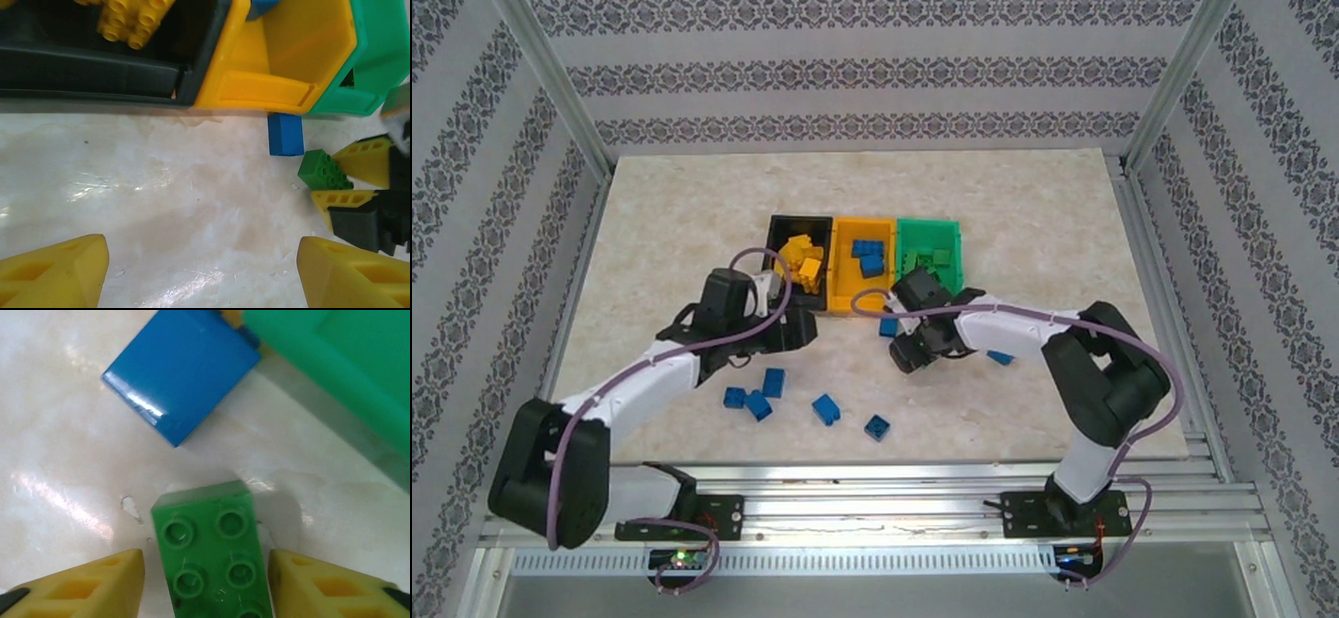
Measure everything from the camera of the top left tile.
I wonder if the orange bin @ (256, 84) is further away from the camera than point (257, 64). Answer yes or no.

no

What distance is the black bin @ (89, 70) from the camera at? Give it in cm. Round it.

12

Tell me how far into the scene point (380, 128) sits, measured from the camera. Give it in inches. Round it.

15

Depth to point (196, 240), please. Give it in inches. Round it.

7

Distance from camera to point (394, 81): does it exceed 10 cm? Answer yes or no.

yes

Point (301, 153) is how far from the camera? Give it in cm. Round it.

24

